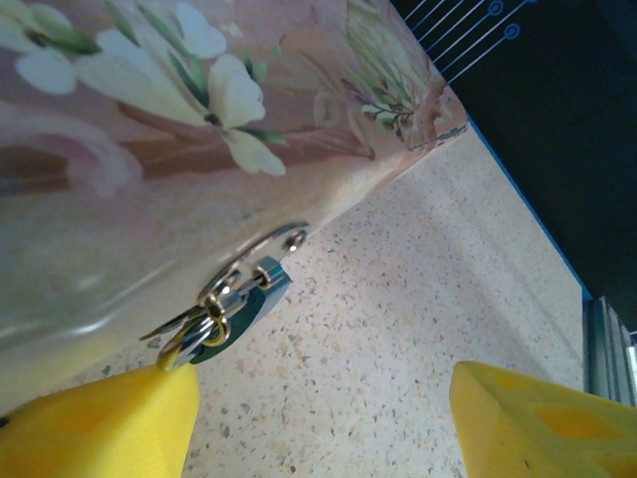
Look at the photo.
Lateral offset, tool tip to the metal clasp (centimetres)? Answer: 2.2 centimetres left
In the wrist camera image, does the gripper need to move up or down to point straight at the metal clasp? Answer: up
